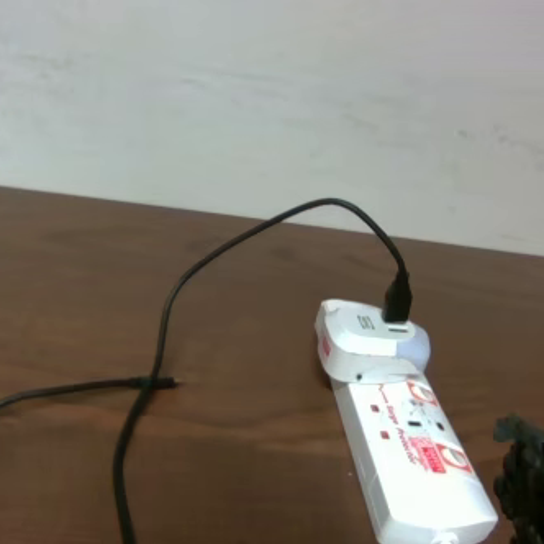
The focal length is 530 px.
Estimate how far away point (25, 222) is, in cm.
52.4
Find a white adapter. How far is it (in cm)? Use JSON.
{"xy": [433, 515], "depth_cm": 26.2}
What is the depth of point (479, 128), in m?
0.548
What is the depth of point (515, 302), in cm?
51.5
